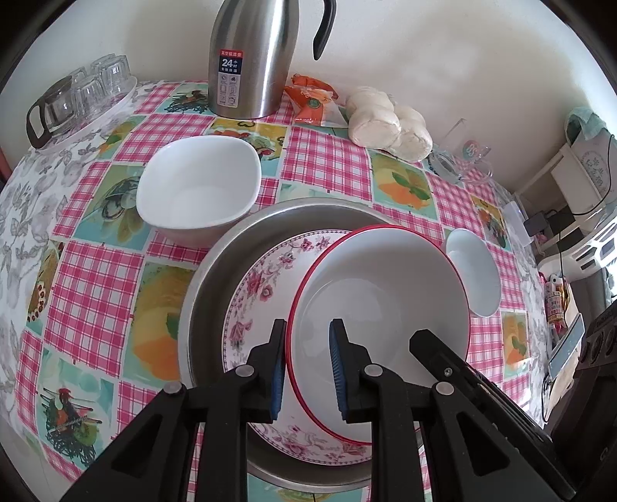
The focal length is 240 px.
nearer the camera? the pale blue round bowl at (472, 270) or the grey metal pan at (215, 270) the grey metal pan
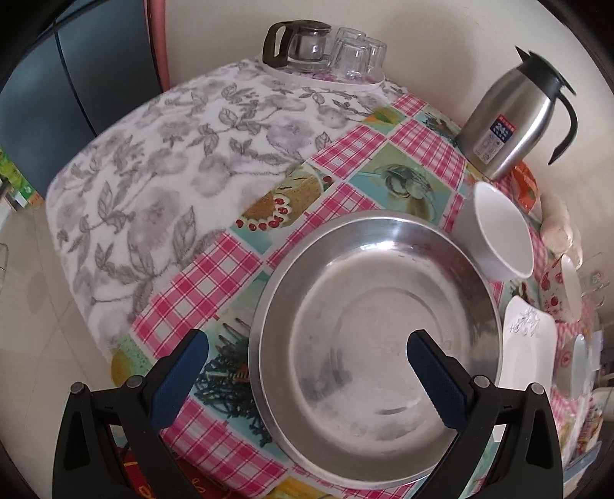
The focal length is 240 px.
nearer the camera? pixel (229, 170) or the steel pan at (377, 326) the steel pan at (377, 326)
